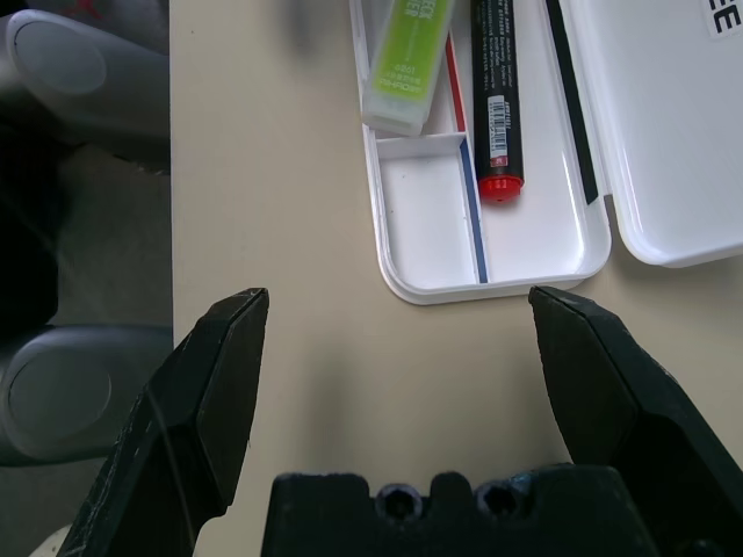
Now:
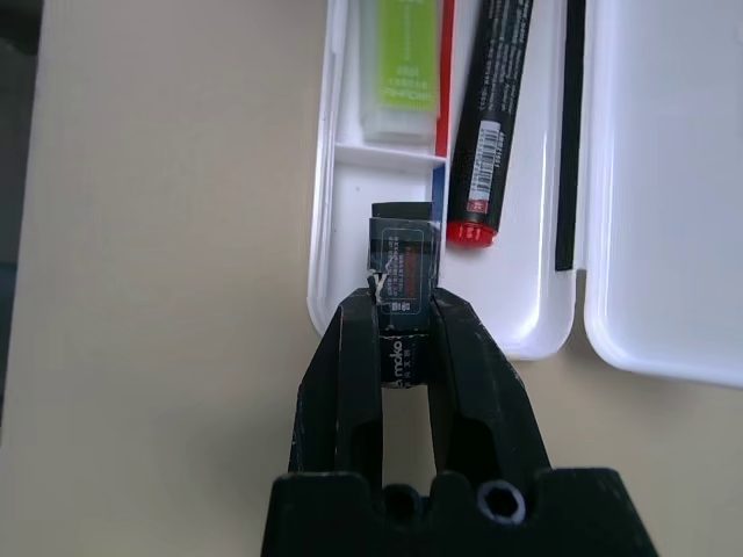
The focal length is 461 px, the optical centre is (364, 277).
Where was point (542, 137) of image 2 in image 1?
[548, 100]
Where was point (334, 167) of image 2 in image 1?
[380, 163]
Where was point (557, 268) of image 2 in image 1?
[588, 201]
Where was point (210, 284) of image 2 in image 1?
[304, 268]
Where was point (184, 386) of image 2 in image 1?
[297, 348]
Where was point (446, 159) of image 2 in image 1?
[465, 132]
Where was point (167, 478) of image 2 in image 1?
[296, 422]
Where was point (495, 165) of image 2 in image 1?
[506, 127]
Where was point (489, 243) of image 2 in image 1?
[518, 191]
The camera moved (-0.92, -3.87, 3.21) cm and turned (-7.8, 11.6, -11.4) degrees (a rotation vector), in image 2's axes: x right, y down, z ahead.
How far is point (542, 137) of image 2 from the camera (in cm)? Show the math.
Same point in image 1: (548, 100)
Lens distortion: small
Corrected for the turn = (548, 100) rotated by (7.8, -11.6, 11.4) degrees = (491, 70)
Shift in y = 70 - 137 = -67 px
Pixels from centre = 70 - 277 = -207 px
Depth = (focal length * move down - pixels from centre * move ahead) / shift = (461 * (-3.87) - (-207) * 3.21) / (-67) = (-1784.07 - (-664.47)) / (-67) = -1119.6 / (-67) = 16.7 cm
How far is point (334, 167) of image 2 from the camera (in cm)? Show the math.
Same point in image 1: (380, 163)
Lens distortion: small
Corrected for the turn = (380, 163) rotated by (7.8, -11.6, 11.4) degrees = (315, 89)
Shift in y = 89 - 167 = -78 px
Pixels from centre = 89 - 277 = -188 px
Depth = (focal length * move down - pixels from centre * move ahead) / shift = (461 * (-3.87) - (-188) * 3.21) / (-78) = (-1784.07 - (-603.48)) / (-78) = -1180.59 / (-78) = 15.1 cm
